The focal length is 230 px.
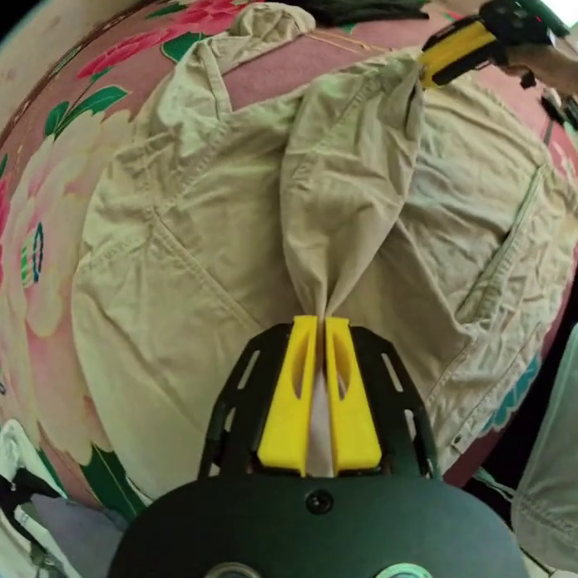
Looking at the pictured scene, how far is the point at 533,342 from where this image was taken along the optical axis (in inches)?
6.83

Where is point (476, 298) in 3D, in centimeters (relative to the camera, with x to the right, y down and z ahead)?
(19.0, 0.5, 19.1)

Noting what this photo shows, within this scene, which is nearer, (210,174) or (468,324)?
(468,324)

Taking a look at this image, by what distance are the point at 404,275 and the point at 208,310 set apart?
7.42 inches

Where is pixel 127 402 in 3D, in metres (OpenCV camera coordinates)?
(-0.174, 0.110, 0.197)

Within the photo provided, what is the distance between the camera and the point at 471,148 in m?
0.240

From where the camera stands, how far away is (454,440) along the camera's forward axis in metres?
0.168

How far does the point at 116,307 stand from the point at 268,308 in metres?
0.160

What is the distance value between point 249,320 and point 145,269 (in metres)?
0.124

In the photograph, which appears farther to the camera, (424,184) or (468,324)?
(424,184)

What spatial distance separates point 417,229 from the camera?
0.221 metres

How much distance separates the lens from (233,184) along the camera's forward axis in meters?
0.230

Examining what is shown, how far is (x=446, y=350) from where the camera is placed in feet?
0.599

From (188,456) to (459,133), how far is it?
0.533 metres

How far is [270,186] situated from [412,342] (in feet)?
0.677

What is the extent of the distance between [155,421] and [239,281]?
167mm

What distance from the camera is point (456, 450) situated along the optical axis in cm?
17.5

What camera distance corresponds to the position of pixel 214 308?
0.221m

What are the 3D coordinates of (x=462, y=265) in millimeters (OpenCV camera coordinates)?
(178, -30, 201)

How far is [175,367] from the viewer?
0.210 meters
